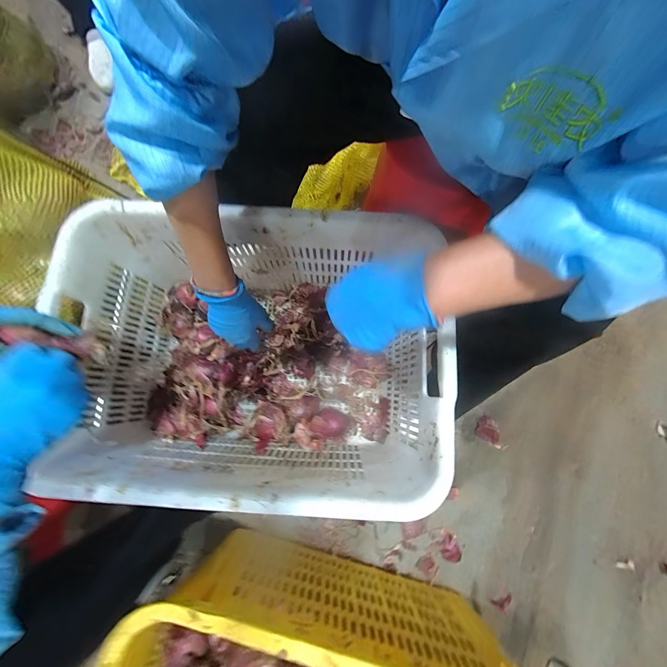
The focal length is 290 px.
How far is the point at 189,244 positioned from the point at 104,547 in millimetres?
404

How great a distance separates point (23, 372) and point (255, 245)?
36.6 centimetres

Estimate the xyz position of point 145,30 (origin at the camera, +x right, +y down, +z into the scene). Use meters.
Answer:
(-0.130, -0.210, 0.200)

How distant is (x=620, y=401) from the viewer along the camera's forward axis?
68.0 cm

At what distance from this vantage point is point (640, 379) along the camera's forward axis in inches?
27.23

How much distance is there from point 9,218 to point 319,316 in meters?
0.544

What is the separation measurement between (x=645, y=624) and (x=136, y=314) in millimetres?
1233

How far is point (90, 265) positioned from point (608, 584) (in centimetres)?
119.1

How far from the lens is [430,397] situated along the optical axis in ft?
1.433

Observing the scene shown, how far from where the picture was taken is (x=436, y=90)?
19.9 centimetres

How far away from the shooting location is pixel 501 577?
0.611 m

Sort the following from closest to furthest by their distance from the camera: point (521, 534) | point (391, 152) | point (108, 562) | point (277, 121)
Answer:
point (108, 562), point (277, 121), point (391, 152), point (521, 534)

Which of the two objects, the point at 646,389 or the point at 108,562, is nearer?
the point at 108,562

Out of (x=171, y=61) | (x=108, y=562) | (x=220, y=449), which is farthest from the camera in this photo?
(x=220, y=449)

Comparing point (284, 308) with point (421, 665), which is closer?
point (421, 665)

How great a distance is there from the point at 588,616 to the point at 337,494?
676 millimetres

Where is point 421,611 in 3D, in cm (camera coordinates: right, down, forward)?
(15.0, 47.7, 49.8)

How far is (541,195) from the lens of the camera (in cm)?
21.5

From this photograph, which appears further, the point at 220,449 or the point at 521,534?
the point at 521,534

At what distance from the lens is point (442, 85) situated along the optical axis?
0.635ft

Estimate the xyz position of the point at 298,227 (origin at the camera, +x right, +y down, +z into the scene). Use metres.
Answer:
(-0.057, -0.172, 0.470)

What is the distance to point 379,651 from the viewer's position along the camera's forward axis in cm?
38.7

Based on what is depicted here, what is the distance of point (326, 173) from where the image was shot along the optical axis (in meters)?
0.661
